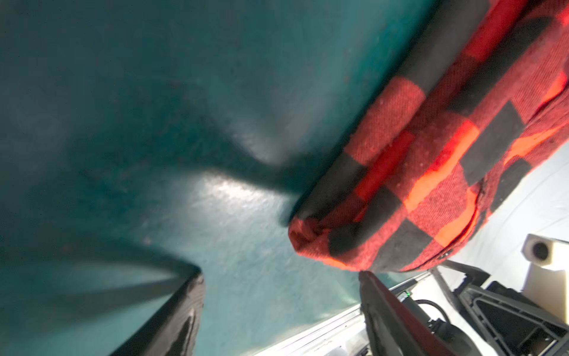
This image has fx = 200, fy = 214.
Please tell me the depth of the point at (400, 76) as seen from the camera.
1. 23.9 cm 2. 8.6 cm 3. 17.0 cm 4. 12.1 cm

2.

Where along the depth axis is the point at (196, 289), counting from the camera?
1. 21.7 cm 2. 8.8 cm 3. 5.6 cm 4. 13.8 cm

2.

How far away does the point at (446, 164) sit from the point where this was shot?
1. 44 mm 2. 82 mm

2.

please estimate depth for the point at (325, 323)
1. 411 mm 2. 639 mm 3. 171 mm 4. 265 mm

4.

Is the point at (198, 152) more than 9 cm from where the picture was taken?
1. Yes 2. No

2.

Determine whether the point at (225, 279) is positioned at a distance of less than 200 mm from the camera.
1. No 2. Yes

2.

